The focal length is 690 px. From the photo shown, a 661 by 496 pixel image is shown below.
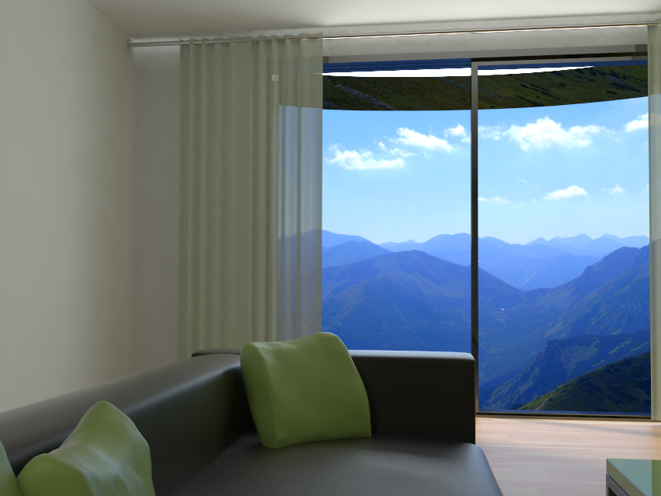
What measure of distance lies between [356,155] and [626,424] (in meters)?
7.24

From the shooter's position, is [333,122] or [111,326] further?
[333,122]

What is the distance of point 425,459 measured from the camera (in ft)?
6.36

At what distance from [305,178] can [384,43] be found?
109 centimetres

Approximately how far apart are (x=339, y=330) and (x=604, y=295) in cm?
402

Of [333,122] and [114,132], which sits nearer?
[114,132]

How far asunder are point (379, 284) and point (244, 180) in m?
6.29

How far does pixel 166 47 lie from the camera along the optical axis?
198 inches

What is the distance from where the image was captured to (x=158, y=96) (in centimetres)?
502

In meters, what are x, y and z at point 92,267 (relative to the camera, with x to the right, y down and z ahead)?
(-1.50, 0.12, 4.37)

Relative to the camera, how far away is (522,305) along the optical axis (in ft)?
34.7

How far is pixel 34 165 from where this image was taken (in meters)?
3.74

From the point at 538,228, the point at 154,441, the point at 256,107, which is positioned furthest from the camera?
the point at 538,228

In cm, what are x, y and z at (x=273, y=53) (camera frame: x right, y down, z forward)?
(-39, -133, 477)

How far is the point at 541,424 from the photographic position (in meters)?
4.31

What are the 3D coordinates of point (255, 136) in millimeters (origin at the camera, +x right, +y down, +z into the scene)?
(-516, -771, 4806)

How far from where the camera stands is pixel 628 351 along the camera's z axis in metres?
9.98

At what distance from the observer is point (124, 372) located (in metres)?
4.81

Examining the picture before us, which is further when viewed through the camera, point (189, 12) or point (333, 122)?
point (333, 122)

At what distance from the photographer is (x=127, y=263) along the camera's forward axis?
16.0ft

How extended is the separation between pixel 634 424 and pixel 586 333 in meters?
6.21

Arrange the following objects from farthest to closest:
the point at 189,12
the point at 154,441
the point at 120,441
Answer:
the point at 189,12 → the point at 154,441 → the point at 120,441

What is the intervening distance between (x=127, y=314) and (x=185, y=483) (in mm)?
3370
